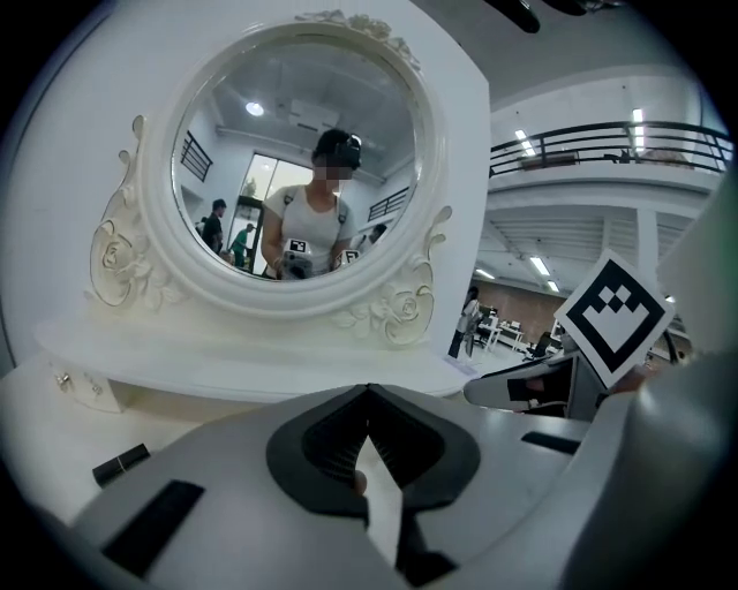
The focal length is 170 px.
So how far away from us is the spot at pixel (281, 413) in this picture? 6.8 cm.
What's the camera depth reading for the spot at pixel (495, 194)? 193.9 cm.
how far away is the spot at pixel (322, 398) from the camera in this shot 8.6 cm.
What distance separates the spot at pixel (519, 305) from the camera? 418.9 cm.
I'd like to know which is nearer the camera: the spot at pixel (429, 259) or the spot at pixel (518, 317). The spot at pixel (429, 259).
